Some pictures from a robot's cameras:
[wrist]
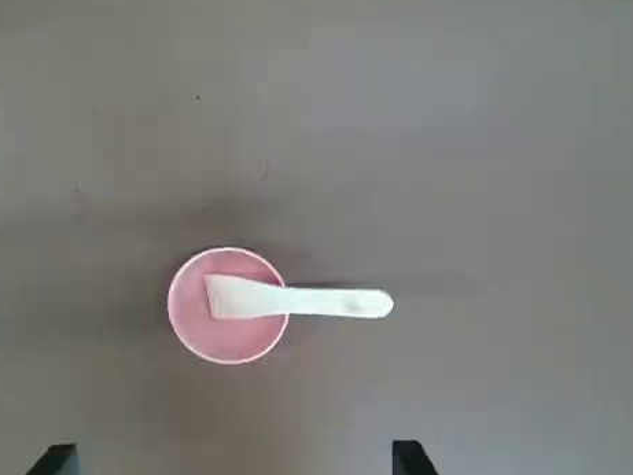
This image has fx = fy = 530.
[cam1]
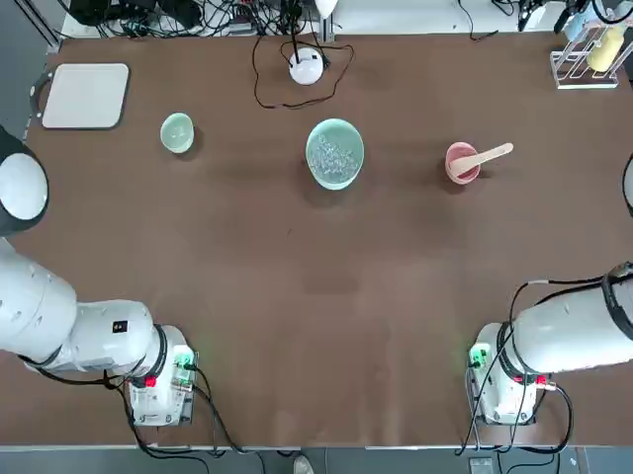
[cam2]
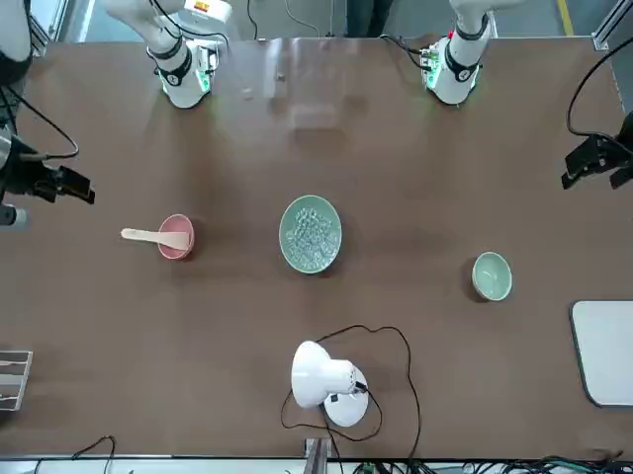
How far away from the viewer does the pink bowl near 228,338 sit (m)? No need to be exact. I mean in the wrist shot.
0.55m.
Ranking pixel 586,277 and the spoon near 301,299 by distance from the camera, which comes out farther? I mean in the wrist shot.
Pixel 586,277.
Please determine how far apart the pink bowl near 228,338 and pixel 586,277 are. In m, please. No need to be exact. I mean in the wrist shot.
0.38m.
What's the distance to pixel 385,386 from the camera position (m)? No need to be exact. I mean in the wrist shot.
0.60m.
